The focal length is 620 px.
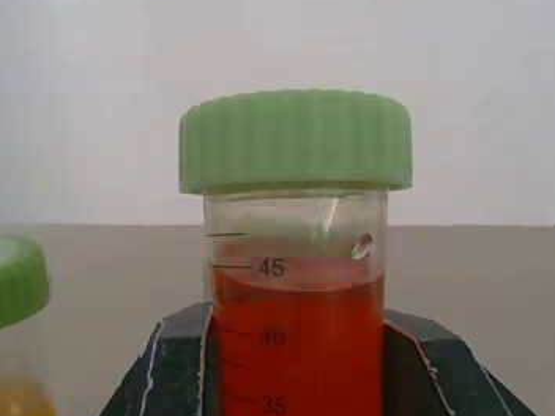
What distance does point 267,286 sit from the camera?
82 mm

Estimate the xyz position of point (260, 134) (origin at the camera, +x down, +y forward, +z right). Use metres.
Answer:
(-0.009, 0.077, -0.002)

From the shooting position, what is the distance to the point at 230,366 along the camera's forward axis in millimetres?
85

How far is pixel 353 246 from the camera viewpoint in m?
0.08

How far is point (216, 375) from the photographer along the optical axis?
79 millimetres

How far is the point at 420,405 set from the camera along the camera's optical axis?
0.07 metres

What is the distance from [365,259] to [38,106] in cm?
80.4

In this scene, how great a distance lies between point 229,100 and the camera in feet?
0.26

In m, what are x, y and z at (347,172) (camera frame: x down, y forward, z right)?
(-0.004, 0.078, 0.009)

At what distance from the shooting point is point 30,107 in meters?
0.81

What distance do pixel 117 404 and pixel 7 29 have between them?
841 mm

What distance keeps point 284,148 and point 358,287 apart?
21mm

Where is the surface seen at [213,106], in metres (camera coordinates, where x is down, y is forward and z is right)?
(-0.013, 0.080, -0.008)

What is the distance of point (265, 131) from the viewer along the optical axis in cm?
7.7

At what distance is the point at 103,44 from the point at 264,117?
0.76m

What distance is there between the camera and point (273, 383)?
8.2 cm

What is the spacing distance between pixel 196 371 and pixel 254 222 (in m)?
0.02
